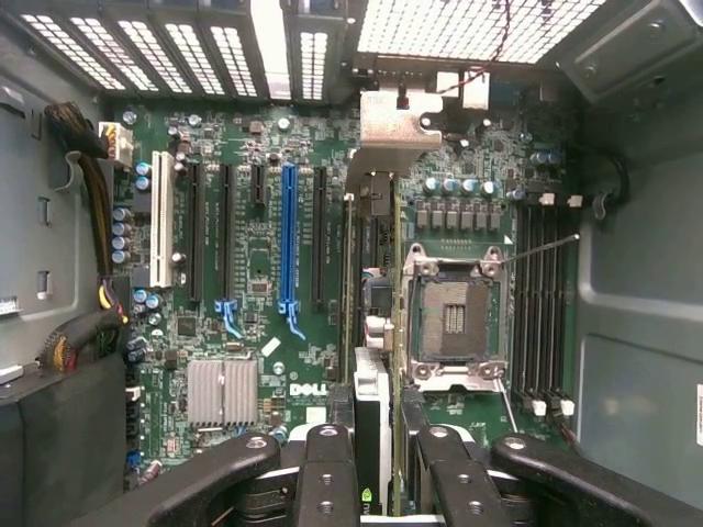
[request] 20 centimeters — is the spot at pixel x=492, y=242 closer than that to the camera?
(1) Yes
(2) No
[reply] 2
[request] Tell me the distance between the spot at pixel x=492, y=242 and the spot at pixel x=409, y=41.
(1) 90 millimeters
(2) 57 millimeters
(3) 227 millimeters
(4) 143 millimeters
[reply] 4
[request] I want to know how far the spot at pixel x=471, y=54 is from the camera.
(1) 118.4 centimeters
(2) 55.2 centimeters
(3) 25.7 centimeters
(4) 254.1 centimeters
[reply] 3
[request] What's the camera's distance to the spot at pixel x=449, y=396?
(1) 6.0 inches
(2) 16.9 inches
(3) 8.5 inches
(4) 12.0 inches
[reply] 4
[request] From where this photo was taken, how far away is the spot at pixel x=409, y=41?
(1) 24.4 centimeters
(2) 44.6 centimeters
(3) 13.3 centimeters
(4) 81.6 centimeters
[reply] 1
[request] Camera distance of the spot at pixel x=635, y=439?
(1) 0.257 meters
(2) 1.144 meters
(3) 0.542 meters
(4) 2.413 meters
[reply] 1
